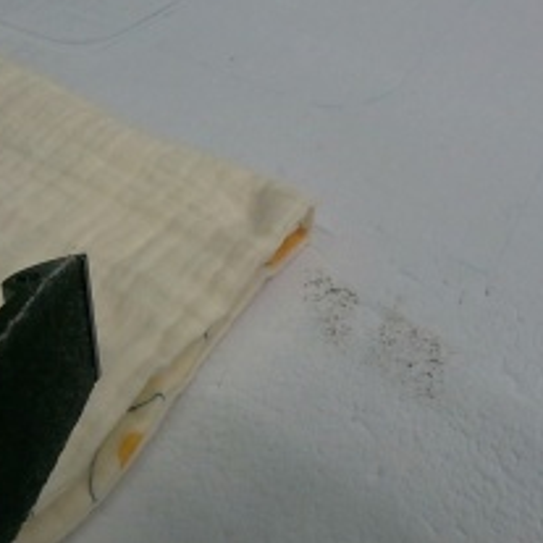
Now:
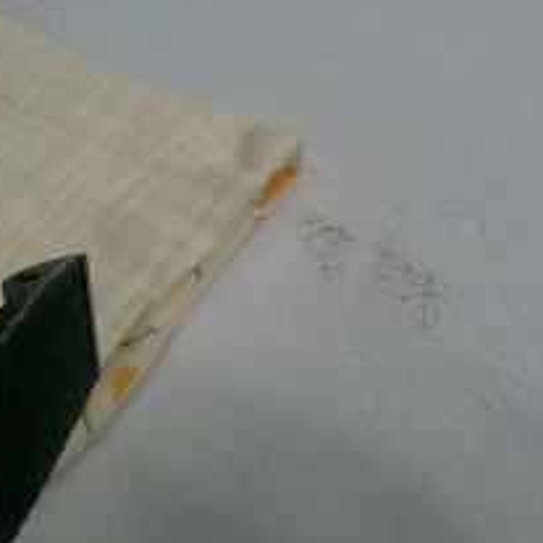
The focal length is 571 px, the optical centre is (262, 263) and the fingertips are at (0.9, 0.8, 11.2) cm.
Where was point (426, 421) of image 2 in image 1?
[430, 494]
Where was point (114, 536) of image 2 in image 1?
out of view
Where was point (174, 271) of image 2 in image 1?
[183, 337]
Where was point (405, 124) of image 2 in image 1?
[413, 182]
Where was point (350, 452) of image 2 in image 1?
[353, 526]
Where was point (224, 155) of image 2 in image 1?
[236, 216]
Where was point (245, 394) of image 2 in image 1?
[249, 463]
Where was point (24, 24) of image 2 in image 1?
[42, 73]
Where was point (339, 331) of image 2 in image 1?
[344, 398]
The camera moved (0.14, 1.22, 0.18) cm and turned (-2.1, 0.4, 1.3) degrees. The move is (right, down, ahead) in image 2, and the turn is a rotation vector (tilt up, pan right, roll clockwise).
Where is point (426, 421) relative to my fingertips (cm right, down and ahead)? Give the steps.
Same point in image 1: (430, 494)
Lens distortion: small
Without the rotation = (430, 494) rotated by (2.1, -0.4, -1.3) degrees = (428, 466)
Parallax in y = 466 − 421 = 45 px
Pixels from centre = 466 − 263 = 203 px
Depth = (focal length × move down − pixels from centre × move ahead) / parallax = (571 × 1.22 − 203 × 0.18) / 45 = (696.62 − 36.54) / 45 = 660.08 / 45 = 14.7 cm
Right of the camera = (x − centre x) × depth / focal length = (426 − 262) × 14.7 / 571 = 4.2 cm
Down from the camera = (y − centre y) × depth / focal length = (421 − 263) × 14.7 / 571 = 4.1 cm
From the fingertips = (right, down, depth) − fingertips = (4.2, 4.1, 14.7) − (0.9, 0.8, 11.2) = (3.3, 3.3, 3.5) cm
Between the fingers? no
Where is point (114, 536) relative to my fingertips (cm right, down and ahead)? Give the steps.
Same point in image 1: out of view, so can't triangulate
Estimated depth ≈ 12.4 cm
Right of the camera = (x − centre x) × depth / focal length = (114 − 262) × 12.4 / 571 = -3.2 cm
Down from the camera = (y − centre y) × depth / focal length = (536 − 263) × 12.4 / 571 = 5.9 cm
From the fingertips = (right, down, depth) − fingertips = (-3.2, 5.9, 12.4) − (0.9, 0.8, 11.2) = (-4.1, 5.1, 1.2) cm
Between the fingers? no
